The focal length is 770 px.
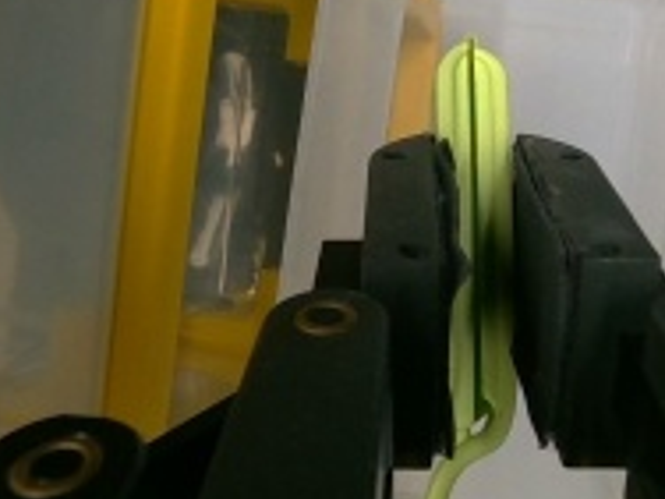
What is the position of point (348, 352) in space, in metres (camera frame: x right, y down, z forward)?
(0.002, 0.009, 0.070)

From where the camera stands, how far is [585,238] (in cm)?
8.2

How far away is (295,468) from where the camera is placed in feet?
0.192

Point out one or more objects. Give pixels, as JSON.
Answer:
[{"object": "thin green clip", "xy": [475, 256]}]

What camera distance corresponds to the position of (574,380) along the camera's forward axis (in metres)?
0.080

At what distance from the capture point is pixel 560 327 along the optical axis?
81 millimetres

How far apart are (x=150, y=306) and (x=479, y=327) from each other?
0.068 m

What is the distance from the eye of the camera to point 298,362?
0.070 meters

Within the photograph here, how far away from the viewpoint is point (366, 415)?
63 millimetres

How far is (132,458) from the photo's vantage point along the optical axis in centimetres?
6.4

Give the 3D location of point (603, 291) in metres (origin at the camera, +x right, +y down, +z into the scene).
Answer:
(0.029, 0.005, 0.078)

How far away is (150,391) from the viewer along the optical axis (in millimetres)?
146

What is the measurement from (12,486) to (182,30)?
0.302 feet

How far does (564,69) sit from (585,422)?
26.5cm
